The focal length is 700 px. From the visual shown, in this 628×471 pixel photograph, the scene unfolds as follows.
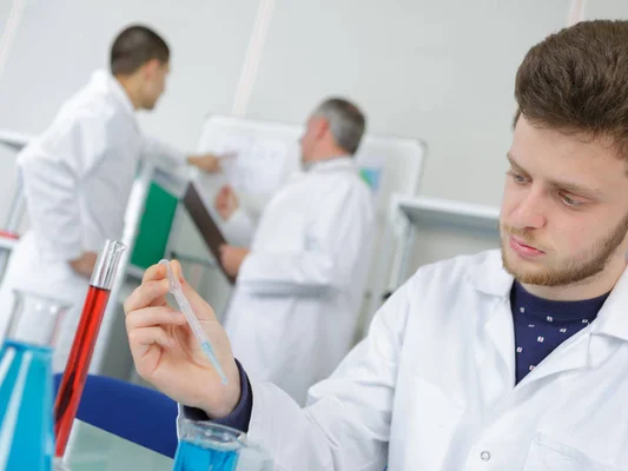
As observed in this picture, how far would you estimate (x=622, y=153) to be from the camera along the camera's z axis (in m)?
0.92

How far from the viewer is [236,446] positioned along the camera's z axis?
0.46 m

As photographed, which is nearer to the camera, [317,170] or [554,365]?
[554,365]

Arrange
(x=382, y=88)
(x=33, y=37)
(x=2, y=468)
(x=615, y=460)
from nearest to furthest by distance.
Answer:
(x=2, y=468) < (x=615, y=460) < (x=382, y=88) < (x=33, y=37)

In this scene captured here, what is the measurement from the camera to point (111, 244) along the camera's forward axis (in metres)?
0.48

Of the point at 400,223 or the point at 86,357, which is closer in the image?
the point at 86,357

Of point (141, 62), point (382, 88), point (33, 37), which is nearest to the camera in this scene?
point (141, 62)

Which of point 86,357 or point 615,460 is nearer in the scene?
point 86,357

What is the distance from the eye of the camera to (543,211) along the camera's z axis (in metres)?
0.93

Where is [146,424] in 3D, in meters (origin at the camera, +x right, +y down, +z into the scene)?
(-0.26, 0.29, 1.09)

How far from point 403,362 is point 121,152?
58.7 inches

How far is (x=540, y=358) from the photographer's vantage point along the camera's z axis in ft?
3.32

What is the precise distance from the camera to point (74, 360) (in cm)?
47

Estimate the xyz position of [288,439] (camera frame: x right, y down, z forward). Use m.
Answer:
(-0.03, 0.24, 0.83)

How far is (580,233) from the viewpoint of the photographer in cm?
94

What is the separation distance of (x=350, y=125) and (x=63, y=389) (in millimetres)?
2084

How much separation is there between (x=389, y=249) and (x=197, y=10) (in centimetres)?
168

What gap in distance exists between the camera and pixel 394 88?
2.96 metres

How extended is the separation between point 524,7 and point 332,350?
161 cm

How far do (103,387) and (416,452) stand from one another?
50 centimetres

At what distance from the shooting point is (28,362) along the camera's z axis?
1.29 ft

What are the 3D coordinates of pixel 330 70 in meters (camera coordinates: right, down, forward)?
(0.07, -0.73, 3.08)

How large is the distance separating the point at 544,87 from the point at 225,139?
2.30 m
